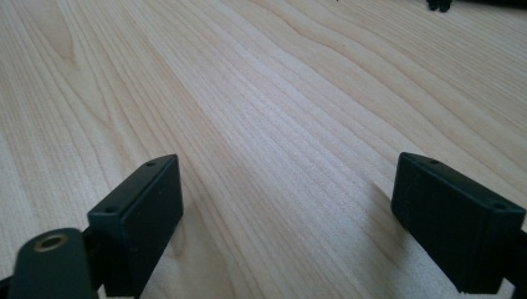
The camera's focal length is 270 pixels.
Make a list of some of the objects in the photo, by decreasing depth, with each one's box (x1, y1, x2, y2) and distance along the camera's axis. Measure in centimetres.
- black plastic object: [0, 154, 184, 299], 6.7 cm
- black plastic object: [392, 153, 527, 294], 6.7 cm

